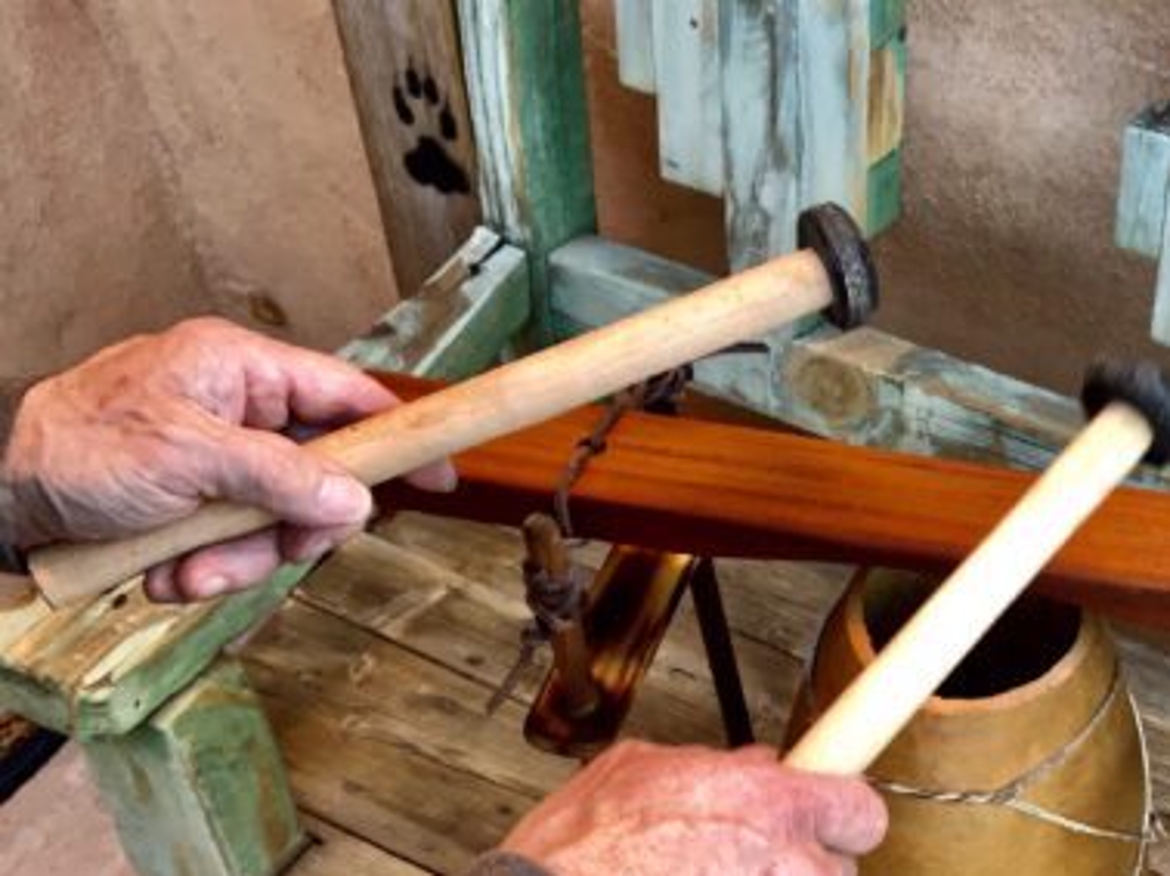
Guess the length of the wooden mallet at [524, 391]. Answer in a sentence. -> I'd say 10.6 in.
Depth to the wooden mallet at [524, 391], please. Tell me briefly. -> Depth: 31.6 in.
